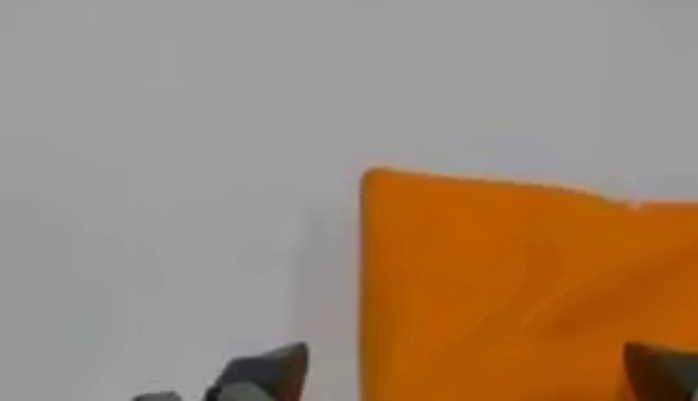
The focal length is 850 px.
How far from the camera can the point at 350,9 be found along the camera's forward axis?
41.4cm

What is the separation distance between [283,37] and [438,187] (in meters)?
0.13

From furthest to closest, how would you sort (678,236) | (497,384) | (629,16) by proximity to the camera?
(629,16) > (678,236) > (497,384)

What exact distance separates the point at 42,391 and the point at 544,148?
0.21m

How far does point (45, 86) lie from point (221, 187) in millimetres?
94

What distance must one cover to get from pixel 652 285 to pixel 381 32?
183 millimetres

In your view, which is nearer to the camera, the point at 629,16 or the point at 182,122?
the point at 182,122

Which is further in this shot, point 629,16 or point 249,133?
point 629,16

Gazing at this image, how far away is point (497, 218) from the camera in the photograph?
301mm

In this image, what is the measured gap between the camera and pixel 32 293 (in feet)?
0.95

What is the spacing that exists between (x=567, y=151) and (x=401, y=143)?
70mm

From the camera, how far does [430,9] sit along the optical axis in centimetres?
41.8

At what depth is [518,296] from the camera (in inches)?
10.96

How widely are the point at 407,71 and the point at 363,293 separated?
0.13 meters

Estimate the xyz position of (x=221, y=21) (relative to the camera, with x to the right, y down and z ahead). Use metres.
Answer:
(-0.059, -0.083, 0.400)

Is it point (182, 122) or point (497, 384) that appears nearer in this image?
point (497, 384)

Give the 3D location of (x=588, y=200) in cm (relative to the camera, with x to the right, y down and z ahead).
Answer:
(8.9, 0.0, 30.9)

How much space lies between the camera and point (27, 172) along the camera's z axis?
12.95 inches

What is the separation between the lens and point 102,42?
38.5cm

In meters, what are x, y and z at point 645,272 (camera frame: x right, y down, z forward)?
(0.102, 0.025, 0.286)

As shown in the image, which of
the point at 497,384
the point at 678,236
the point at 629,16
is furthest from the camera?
the point at 629,16

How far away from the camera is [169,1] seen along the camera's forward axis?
1.341 feet

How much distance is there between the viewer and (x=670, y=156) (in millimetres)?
351
